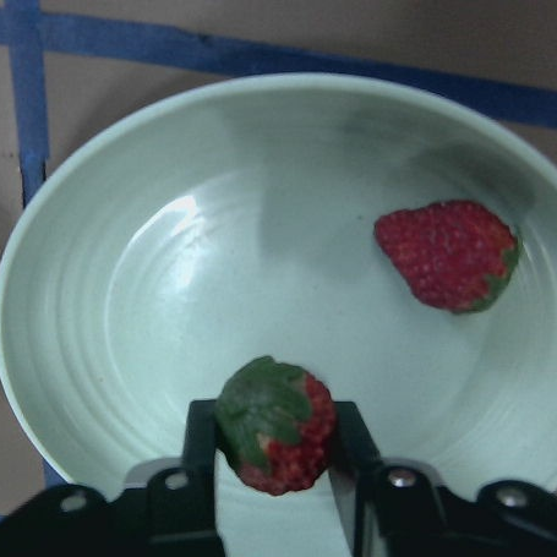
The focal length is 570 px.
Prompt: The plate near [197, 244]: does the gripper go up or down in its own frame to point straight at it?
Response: up

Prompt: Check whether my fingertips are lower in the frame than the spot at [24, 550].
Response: no

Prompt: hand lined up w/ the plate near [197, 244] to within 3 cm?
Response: no

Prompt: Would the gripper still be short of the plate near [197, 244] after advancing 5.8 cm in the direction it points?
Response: no

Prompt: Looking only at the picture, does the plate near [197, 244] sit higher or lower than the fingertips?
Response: higher

